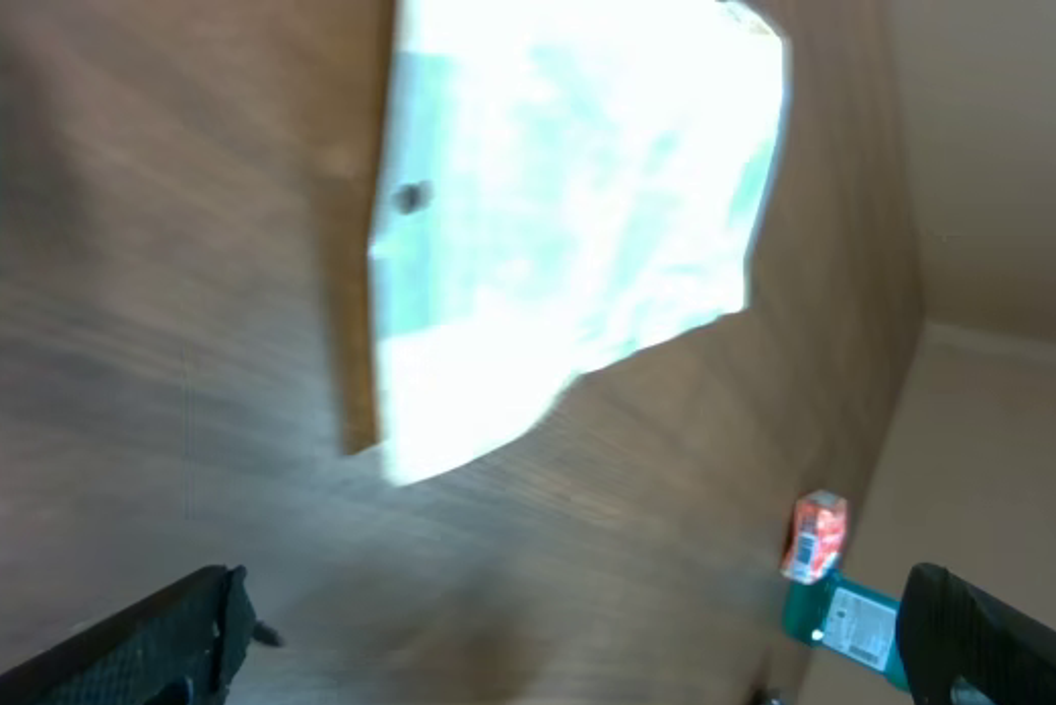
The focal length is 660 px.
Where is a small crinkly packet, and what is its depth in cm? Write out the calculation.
Pixel: (811, 557)
Edge pixels: (806, 584), (826, 493)
Span in pixels = sqrt((826 - 806)^2 + (584 - 493)^2) = 93 px
Physical span: about 7.9 cm
Distance = focal length * physical span / span in pixels = 660 * 7.9 / 93 = 56.1 cm
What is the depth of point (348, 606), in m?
0.20
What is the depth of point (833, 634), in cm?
58.8
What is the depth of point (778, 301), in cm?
41.8
